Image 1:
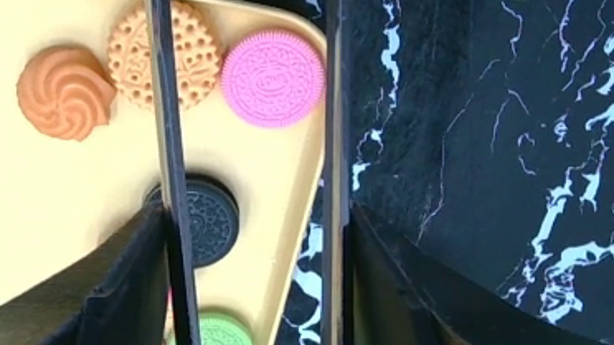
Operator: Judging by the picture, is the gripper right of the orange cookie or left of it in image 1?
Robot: Right
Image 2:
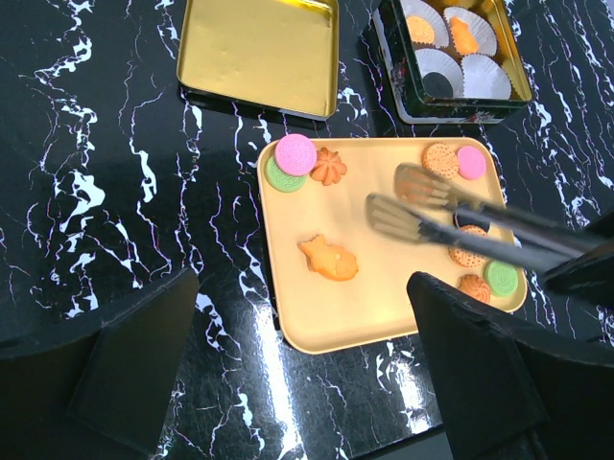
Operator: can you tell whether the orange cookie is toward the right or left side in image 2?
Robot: Right
